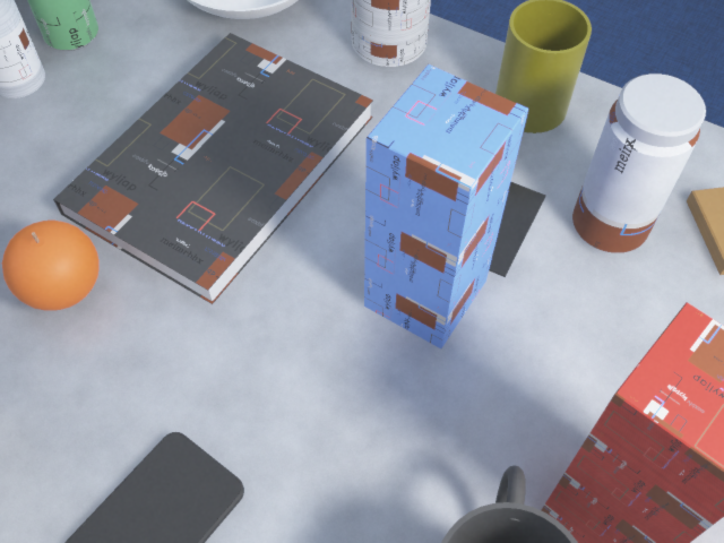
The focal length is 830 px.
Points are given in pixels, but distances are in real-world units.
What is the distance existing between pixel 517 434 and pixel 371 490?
0.11 m

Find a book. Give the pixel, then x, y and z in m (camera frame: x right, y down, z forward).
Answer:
[216, 164], at (-0.122, -0.089, 0.691)

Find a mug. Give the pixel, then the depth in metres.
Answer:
(543,69), 0.676 metres

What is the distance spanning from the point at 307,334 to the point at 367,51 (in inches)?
11.52

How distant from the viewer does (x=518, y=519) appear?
0.46m

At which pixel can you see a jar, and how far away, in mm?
[637, 161], 574 mm

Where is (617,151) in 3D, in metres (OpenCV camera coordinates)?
(0.179, -0.085, 0.581)

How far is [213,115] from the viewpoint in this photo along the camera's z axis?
721 millimetres

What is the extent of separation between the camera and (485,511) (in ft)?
1.47

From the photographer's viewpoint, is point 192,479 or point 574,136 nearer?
point 192,479

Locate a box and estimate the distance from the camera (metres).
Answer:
(436, 200), 0.486 metres

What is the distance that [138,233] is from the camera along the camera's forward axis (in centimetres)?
65.3

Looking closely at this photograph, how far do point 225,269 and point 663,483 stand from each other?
35.4 centimetres

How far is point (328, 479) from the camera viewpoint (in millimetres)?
570

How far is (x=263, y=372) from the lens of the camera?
61.3 cm

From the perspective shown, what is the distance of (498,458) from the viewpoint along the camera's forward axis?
578mm

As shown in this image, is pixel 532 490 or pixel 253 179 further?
pixel 253 179

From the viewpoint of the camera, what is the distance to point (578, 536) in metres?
0.54

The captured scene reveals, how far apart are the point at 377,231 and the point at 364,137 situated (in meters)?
0.21

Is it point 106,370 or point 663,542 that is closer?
point 663,542

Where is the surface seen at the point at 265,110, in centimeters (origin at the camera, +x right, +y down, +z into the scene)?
(-8.5, -14.1, 72.5)
